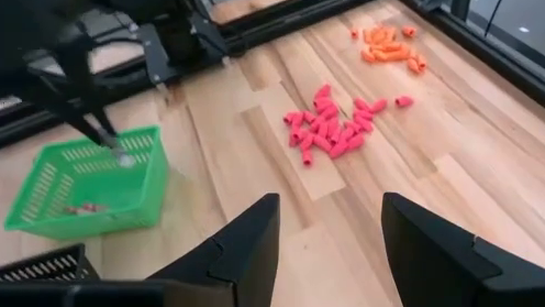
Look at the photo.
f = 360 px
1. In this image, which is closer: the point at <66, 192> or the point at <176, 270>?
It's the point at <176, 270>.
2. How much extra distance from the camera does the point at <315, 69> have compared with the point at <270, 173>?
3.9 inches, approximately.
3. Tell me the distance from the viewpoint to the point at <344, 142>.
The depth is 16.2 inches.
